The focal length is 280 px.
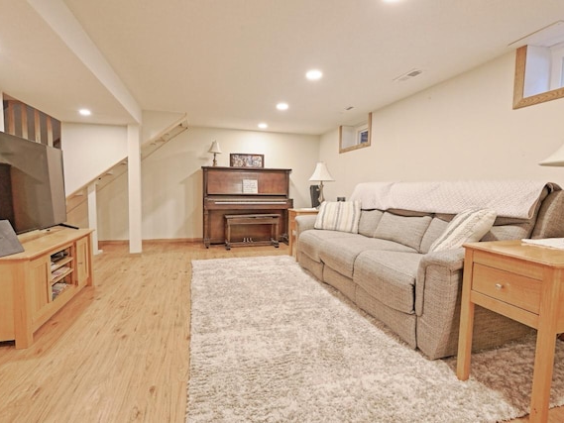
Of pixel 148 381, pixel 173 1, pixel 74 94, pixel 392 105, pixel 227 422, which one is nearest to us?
pixel 227 422

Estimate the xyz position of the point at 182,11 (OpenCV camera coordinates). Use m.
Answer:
(-0.64, -1.28, 1.75)

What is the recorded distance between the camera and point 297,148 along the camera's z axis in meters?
5.54

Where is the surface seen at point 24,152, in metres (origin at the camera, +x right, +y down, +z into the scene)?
(-1.99, -0.46, 2.07)

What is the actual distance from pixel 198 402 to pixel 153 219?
159 inches

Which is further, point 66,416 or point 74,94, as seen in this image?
point 74,94

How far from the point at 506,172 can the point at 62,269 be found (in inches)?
146

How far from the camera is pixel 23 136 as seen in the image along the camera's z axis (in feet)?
11.0

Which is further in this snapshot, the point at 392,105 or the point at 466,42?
the point at 392,105

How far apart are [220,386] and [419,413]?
2.95 feet

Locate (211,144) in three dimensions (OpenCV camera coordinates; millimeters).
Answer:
(-1259, -1198, 4884)

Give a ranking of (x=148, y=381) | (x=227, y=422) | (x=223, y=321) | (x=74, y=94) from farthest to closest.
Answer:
1. (x=74, y=94)
2. (x=223, y=321)
3. (x=148, y=381)
4. (x=227, y=422)

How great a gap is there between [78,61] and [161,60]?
679 millimetres

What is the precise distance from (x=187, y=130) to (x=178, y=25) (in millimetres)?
3110

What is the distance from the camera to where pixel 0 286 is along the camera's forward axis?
1616mm

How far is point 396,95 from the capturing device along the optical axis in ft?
10.7

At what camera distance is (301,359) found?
1.57m

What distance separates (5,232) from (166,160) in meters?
3.21

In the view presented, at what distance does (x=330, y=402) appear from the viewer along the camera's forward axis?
4.12ft

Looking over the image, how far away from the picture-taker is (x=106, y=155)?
368 cm

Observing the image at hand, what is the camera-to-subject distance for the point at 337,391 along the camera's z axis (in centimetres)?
132

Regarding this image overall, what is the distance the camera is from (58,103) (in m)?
2.81
